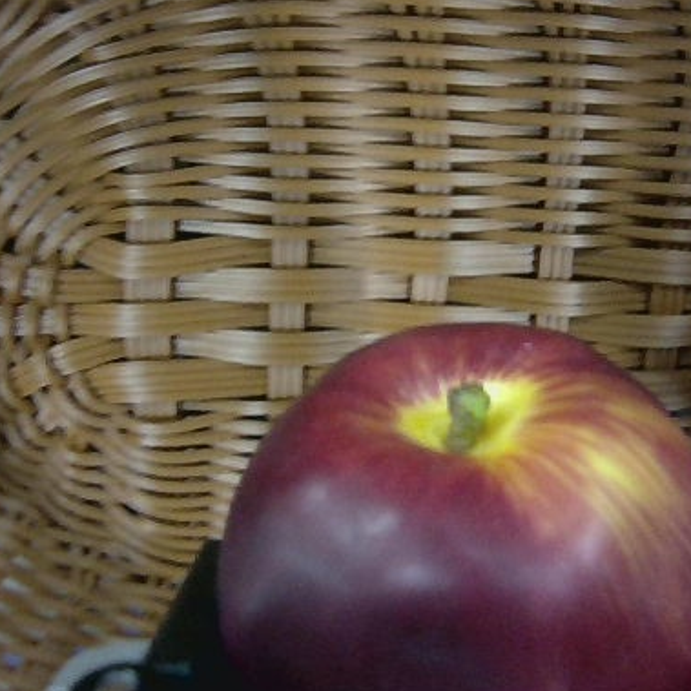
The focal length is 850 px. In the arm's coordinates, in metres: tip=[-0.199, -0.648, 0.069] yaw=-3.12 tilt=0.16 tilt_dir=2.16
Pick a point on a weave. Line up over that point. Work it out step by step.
Weave: pixel (281, 190)
Going straight down, the gripper lands at: (416, 425)
Offset right in the image ≈ -0.032 m
Offset up in the image ≈ 0.065 m
Image right, in the arm's axes = (cos(yaw), sin(yaw)) = (cos(-3.12), sin(-3.12)) = (-1.000, -0.022)
Image up, in the arm's axes = (-sin(yaw), cos(yaw)) = (0.022, -1.000)
Move = offset right · image right + offset up · image up = -0.032 · (-1.000, -0.022) + 0.065 · (0.022, -1.000) = (0.033, -0.064) m
Goal = tip + move = (-0.199, -0.648) + (0.033, -0.064) = (-0.166, -0.712) m
Distance to move = √(0.033² + (-0.064)²) = 0.072 m
Lined up before the move (within 0.02 m)? 0.072 ≥ 0.02, so no
